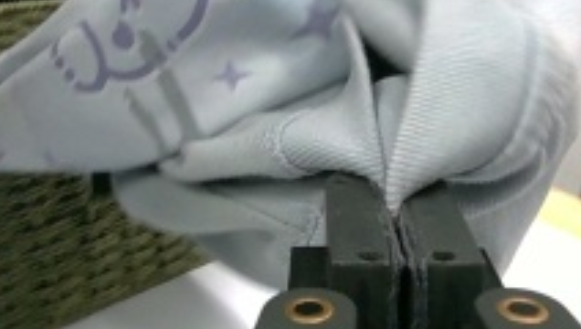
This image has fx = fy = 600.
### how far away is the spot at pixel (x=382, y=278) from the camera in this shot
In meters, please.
around 0.08 m

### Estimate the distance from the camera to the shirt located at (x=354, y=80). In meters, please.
around 0.12 m

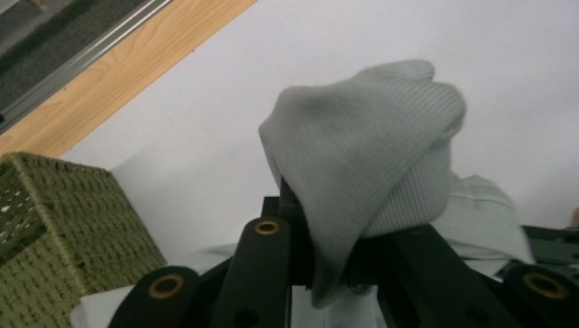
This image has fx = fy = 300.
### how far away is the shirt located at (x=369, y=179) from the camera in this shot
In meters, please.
around 0.07 m

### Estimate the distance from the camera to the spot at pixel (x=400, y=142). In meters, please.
around 0.07 m

